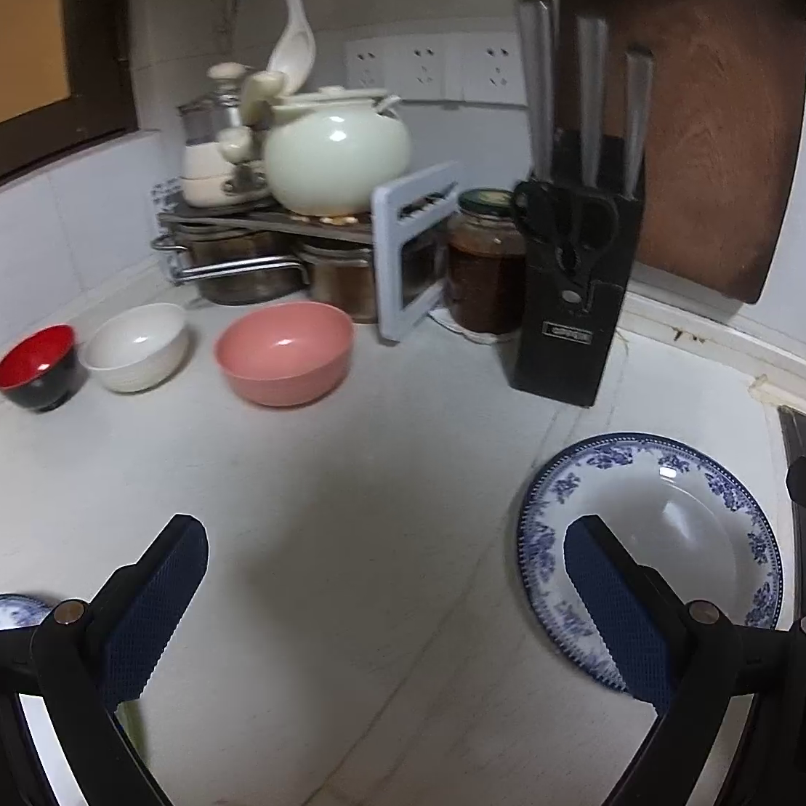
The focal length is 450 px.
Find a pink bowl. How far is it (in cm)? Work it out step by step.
Position in the image: (288, 353)
Endpoints: (221, 368), (353, 341)
Span in the image = sqrt((353 - 221)^2 + (368 - 341)^2) = 135 px
Actual span: about 11.6 cm
Distance from the camera = focal length * actual span / span in the image = 450 * 11.6 / 135 = 38.7 cm
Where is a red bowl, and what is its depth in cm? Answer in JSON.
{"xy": [41, 379], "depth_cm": 33.9}
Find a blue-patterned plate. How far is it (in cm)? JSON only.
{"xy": [675, 507], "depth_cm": 26.4}
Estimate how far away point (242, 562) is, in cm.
25.8
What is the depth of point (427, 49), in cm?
38.9
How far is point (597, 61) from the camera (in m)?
0.17
